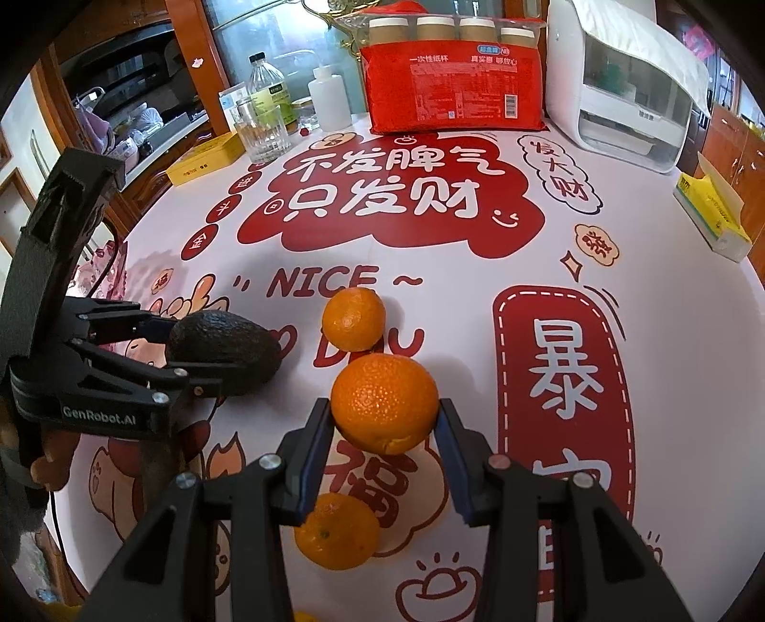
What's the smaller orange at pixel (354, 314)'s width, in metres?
0.037 m
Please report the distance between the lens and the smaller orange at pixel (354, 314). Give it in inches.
6.4 in
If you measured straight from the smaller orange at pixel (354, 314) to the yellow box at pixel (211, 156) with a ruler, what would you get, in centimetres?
51.7 cm
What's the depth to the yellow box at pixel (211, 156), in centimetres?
41.7 cm
